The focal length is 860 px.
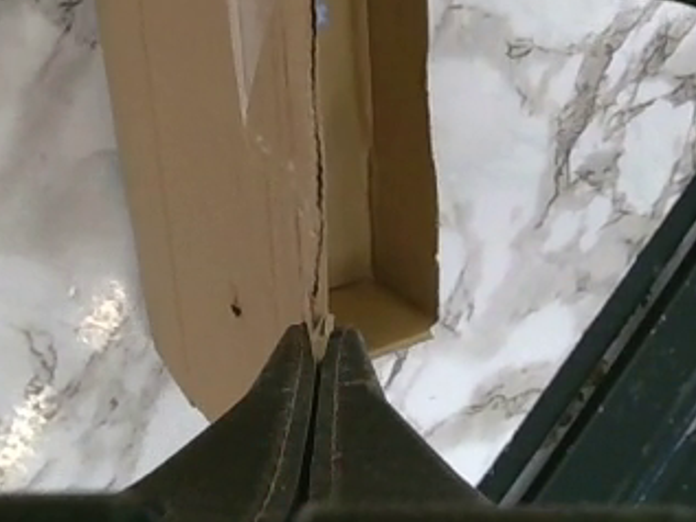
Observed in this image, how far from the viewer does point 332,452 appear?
91 millimetres

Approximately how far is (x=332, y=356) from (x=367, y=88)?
0.206 metres

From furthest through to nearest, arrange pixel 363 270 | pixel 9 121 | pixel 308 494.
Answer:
1. pixel 363 270
2. pixel 9 121
3. pixel 308 494

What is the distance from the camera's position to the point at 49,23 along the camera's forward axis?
0.283 meters

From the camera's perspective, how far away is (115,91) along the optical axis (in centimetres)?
27.4

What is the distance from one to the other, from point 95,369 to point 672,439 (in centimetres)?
30.9

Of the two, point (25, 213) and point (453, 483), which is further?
point (25, 213)

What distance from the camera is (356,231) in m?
0.338

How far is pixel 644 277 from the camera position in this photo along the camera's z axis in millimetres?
427

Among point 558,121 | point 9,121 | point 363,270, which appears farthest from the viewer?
point 558,121

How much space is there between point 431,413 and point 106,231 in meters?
0.169

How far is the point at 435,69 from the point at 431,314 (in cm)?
10.1

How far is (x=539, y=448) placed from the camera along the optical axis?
0.429m

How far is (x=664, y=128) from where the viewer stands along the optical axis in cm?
40.5

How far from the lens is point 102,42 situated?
27.9cm

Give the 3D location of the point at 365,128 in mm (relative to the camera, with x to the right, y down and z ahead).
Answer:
(7, -50, 323)

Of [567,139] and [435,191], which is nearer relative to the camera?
[435,191]

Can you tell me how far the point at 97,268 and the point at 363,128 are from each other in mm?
110

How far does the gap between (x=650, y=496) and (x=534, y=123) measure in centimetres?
22.3

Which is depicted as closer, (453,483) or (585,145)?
(453,483)

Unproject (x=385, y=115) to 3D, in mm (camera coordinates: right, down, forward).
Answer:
(14, -54, 314)

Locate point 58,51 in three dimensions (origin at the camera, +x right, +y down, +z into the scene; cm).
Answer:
(-9.7, -7.0, 28.6)

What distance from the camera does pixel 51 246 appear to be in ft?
0.989
